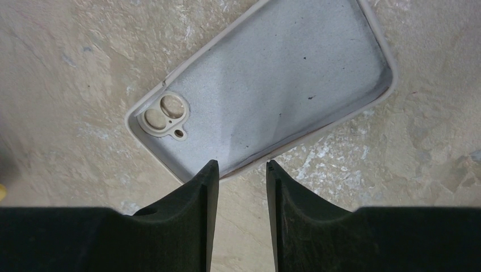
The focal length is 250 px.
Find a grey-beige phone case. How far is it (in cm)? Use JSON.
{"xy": [266, 85], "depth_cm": 14.5}
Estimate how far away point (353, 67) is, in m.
0.13
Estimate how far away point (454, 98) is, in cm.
13.2
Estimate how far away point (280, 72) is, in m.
0.14
